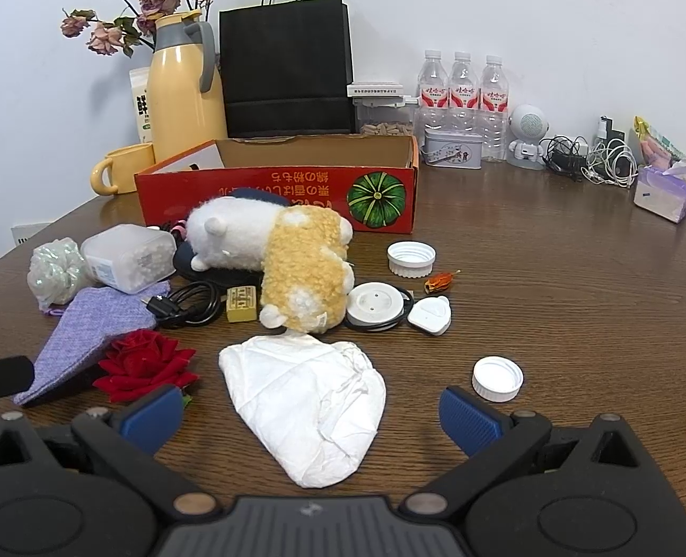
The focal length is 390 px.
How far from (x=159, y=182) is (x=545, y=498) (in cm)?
46.5

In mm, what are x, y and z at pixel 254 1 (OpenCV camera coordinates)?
(-179, -610, 692)

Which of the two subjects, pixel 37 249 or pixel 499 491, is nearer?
pixel 499 491

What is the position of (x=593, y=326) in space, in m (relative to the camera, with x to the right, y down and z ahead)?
(0.195, 0.034, 0.260)

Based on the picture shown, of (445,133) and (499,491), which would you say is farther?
(445,133)

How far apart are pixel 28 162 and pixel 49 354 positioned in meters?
1.153

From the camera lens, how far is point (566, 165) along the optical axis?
2.281 ft

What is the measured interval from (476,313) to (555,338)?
63 mm

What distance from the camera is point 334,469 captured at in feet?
0.537

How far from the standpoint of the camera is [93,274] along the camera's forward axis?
314 mm

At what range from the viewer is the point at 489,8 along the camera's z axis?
64.1 cm

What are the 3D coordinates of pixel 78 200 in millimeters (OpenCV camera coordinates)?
(-793, -248, 983)

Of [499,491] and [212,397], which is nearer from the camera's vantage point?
[499,491]

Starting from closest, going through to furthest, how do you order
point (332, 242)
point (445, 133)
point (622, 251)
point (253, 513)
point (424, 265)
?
1. point (253, 513)
2. point (332, 242)
3. point (424, 265)
4. point (622, 251)
5. point (445, 133)

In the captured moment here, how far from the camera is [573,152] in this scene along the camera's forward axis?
680 mm

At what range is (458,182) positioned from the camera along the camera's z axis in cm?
59.8

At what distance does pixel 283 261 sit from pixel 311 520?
20.2 centimetres

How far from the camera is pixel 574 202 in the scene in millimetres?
539

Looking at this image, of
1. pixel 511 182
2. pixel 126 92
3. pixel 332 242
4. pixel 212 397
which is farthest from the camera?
pixel 126 92

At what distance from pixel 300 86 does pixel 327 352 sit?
0.610m

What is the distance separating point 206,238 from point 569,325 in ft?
0.899

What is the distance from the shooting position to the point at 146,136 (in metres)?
0.686

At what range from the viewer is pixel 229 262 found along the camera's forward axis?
0.274m
